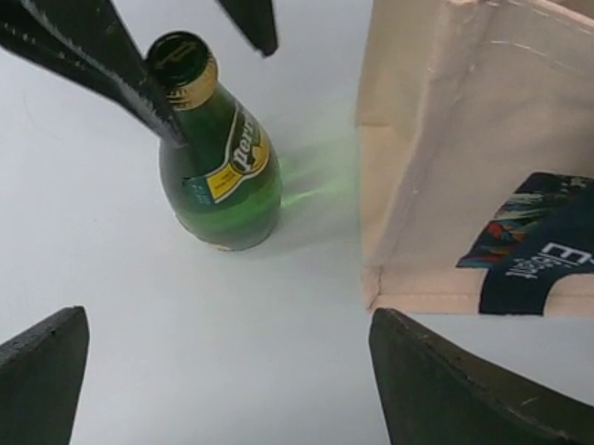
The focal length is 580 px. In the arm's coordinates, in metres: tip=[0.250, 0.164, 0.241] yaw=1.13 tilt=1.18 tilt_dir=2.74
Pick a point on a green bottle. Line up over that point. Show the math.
Green bottle: pixel (222, 178)
Where the gripper would land: (265, 384)
Error right in the image ~ -0.014 m
Error up in the image ~ 0.091 m
Image right, in the arm's axes = (cos(yaw), sin(yaw)) = (cos(1.13), sin(1.13)) = (0.427, 0.904)
Image up, in the arm's axes = (-sin(yaw), cos(yaw)) = (-0.904, 0.427)
Move = error right * image right + error up * image up = -0.014 * (0.427, 0.904) + 0.091 * (-0.904, 0.427) = (-0.088, 0.026) m
Goal = tip + move = (0.250, 0.164) + (-0.088, 0.026) = (0.162, 0.190) m
Distance to move = sqrt((-0.088)**2 + 0.026**2) = 0.092 m
Lined up to begin with (within 0.02 m)? 0.092 >= 0.02, so no
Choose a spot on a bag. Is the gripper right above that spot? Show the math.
Bag: pixel (534, 25)
Where the gripper would land: (265, 384)
Error right in the image ~ 0.078 m
Error up in the image ~ 0.065 m
Image right, in the arm's axes = (cos(yaw), sin(yaw)) = (cos(1.13), sin(1.13)) = (0.427, 0.904)
Image up, in the arm's axes = (-sin(yaw), cos(yaw)) = (-0.904, 0.427)
Move = error right * image right + error up * image up = 0.078 * (0.427, 0.904) + 0.065 * (-0.904, 0.427) = (-0.025, 0.098) m
Goal = tip + move = (0.250, 0.164) + (-0.025, 0.098) = (0.225, 0.262) m
Distance to move = sqrt((-0.025)**2 + 0.098**2) = 0.101 m
Lined up (within 0.02 m)? 0.101 >= 0.02, so no
